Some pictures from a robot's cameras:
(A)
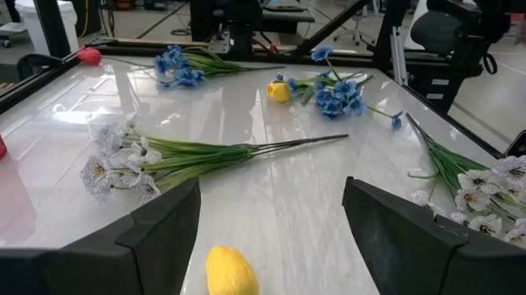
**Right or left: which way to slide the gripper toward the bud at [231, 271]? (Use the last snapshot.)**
Left.

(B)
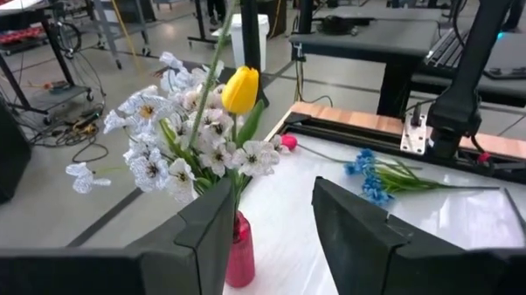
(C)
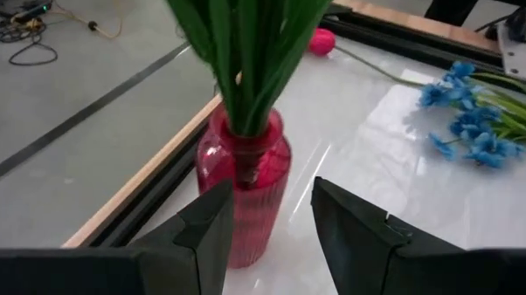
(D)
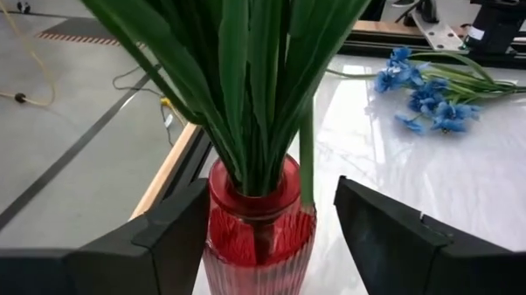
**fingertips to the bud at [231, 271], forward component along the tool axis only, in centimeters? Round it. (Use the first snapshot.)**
~6 centimeters.

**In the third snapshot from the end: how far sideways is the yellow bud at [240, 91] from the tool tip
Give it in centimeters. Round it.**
2 centimeters to the left.

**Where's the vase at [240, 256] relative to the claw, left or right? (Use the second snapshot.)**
Left.

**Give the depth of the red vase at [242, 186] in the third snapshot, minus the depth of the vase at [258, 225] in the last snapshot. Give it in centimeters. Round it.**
3 centimeters.

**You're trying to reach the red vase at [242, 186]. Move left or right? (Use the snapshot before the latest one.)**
Left.

